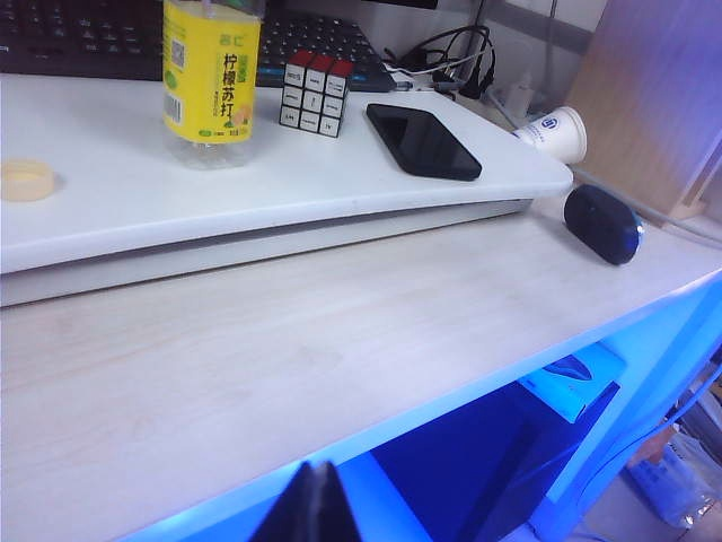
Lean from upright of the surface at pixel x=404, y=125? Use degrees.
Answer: 90°
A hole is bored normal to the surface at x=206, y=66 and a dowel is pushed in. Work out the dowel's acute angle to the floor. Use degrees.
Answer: 4°
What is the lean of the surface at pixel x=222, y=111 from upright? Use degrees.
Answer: 3°
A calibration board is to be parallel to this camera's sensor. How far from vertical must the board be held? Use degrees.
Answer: 34°
